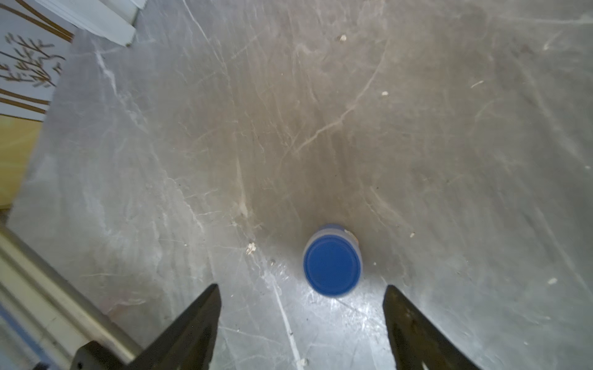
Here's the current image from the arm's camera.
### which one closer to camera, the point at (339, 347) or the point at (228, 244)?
The point at (339, 347)

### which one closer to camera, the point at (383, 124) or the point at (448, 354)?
The point at (448, 354)

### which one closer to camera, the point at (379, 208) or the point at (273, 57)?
The point at (379, 208)

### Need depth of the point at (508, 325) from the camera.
121 millimetres

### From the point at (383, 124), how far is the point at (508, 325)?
134 millimetres

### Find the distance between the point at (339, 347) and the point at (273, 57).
207 millimetres

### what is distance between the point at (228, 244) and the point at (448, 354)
147 millimetres

